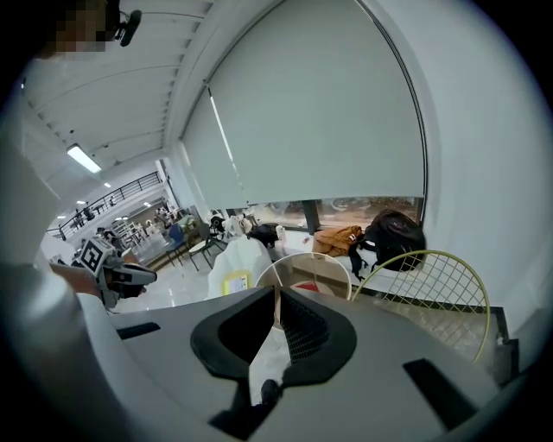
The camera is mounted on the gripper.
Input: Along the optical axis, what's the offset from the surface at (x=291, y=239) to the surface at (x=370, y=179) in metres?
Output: Around -0.68 metres.
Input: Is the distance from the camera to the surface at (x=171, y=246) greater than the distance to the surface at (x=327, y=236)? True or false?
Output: True.
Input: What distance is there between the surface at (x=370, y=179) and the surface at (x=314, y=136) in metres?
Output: Around 0.47 metres.
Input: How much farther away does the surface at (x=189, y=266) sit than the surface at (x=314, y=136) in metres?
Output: Around 1.51 metres.
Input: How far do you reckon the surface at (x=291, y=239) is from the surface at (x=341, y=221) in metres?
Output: Around 0.55 metres.
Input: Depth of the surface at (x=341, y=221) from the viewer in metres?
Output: Around 1.23 metres.
